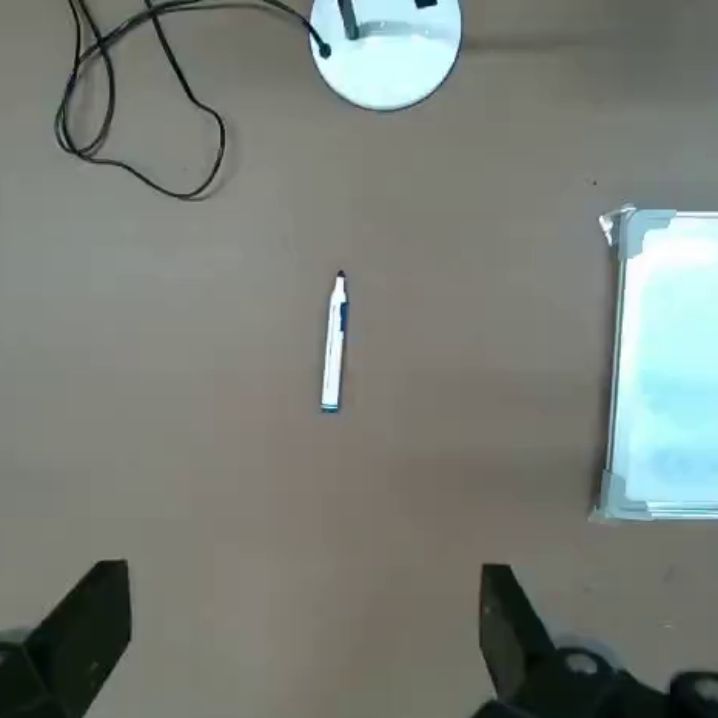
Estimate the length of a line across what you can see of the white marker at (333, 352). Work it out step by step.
Actual span ≈ 13.5 cm
Edge pixels: (329, 412), (340, 272)
Span in the image = √((340 − 329)² + (412 − 272)²) = 140 px
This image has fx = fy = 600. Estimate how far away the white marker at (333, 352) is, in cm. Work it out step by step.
Depth = focal length × actual span ÷ span in the image = 600 × 13.5 ÷ 140 = 57.9 cm
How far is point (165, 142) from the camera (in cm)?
57.1
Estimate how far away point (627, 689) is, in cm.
9.5
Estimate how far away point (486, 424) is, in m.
0.59
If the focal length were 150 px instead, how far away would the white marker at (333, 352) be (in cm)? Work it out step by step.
Depth = focal length × actual span ÷ span in the image = 150 × 13.5 ÷ 140 = 14.5 cm
